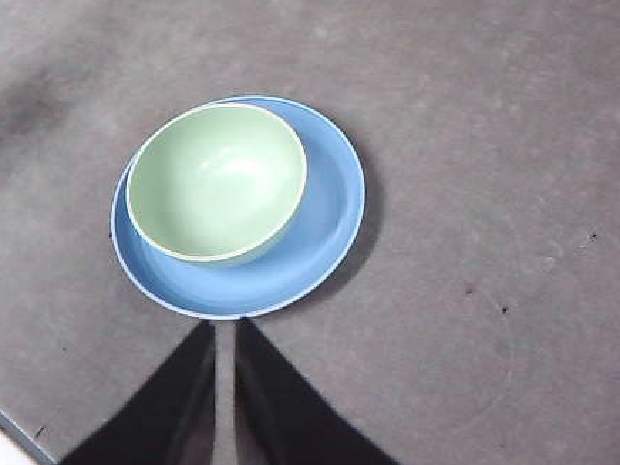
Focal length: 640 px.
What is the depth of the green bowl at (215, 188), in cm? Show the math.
Real span ≈ 13.1 cm
Opposite edges: (134, 161), (299, 203)
Span in pixels = sqrt((299 - 134)^2 + (203 - 161)^2) = 170 px
Depth = focal length * real span / span in pixels = 640 * 13.1 / 170 = 49.3 cm
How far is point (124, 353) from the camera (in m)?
0.474
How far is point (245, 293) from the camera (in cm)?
46.7
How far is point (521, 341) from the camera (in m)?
0.413
